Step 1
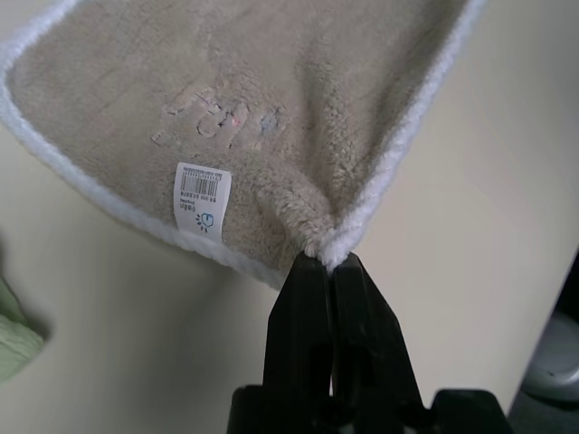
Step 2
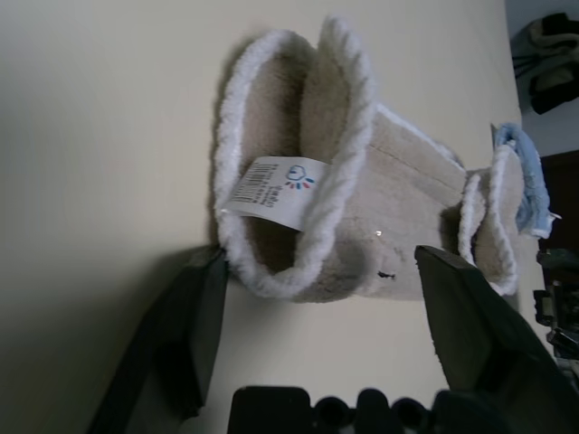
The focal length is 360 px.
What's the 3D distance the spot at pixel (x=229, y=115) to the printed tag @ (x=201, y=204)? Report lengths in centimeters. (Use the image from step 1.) approx 5.2 cm
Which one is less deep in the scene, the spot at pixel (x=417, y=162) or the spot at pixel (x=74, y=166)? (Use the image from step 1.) I'd say the spot at pixel (x=74, y=166).
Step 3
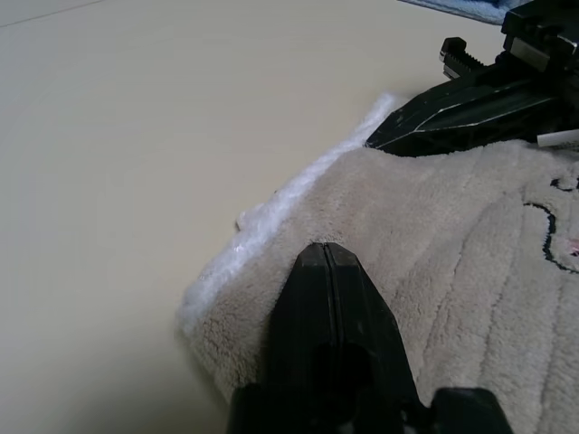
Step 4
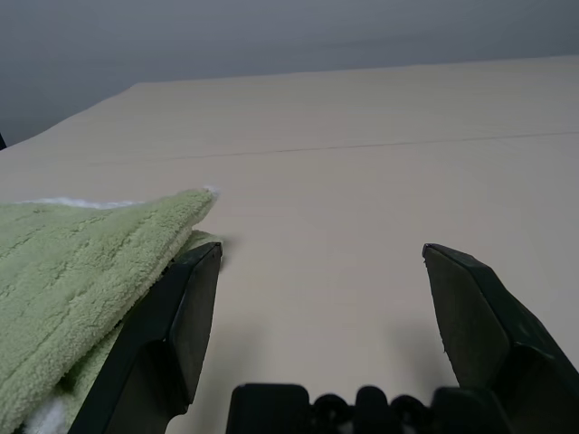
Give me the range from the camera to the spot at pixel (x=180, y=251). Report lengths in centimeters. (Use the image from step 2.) It's about 12.0 cm away.
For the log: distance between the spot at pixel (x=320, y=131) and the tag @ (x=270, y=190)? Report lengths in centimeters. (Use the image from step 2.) Looks like 4.5 cm.
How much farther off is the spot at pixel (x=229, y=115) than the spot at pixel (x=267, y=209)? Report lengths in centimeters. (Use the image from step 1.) The spot at pixel (x=229, y=115) sits 3.6 cm further back.
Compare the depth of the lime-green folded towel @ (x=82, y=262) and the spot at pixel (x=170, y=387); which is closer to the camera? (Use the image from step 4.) The spot at pixel (x=170, y=387).
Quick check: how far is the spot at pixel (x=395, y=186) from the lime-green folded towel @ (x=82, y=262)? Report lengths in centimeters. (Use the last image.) They're about 23.3 cm apart.
